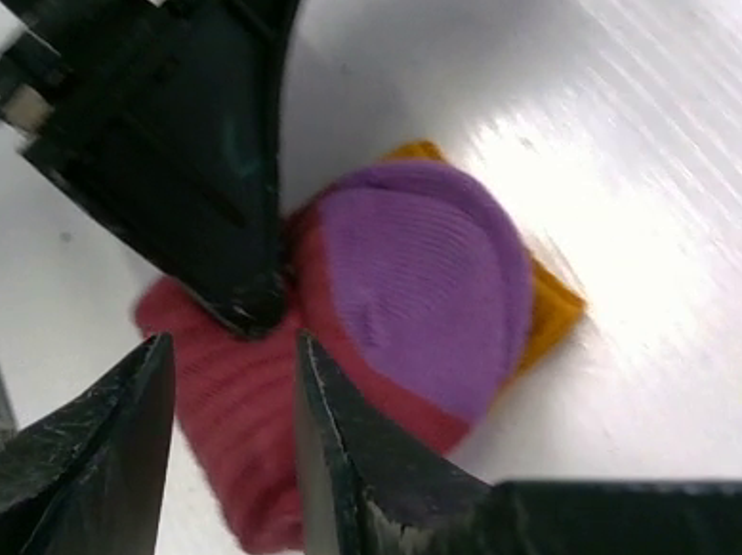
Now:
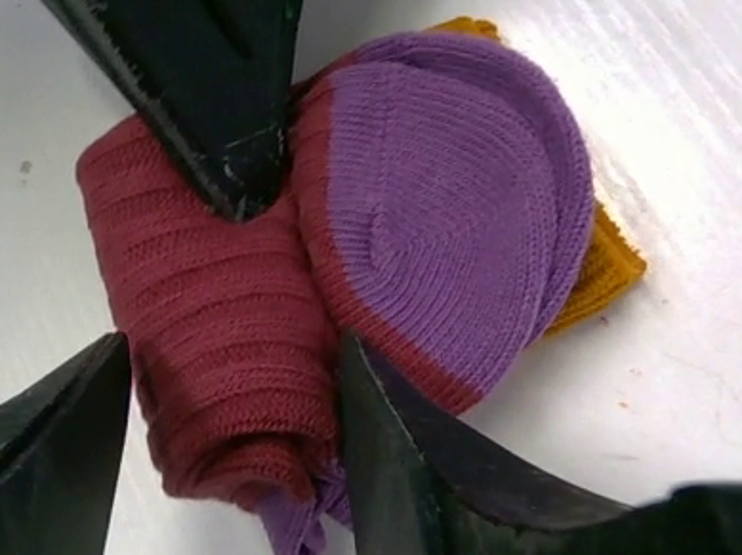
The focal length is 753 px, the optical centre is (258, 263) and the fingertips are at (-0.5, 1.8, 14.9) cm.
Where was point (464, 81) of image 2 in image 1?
[419, 194]
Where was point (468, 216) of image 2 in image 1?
[439, 292]
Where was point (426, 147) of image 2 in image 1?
[399, 247]
